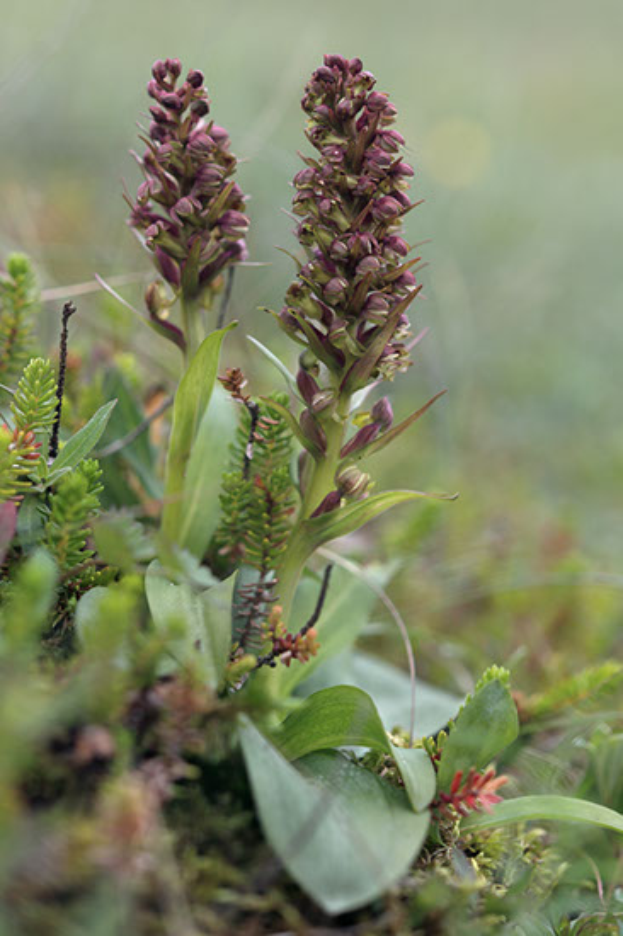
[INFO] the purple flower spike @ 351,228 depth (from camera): 19.0 centimeters
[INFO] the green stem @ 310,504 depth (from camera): 20.5 centimeters
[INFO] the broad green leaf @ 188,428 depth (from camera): 21.0 centimeters
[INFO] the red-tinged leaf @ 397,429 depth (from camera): 19.7 centimeters
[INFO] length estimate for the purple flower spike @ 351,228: 5.6 centimeters
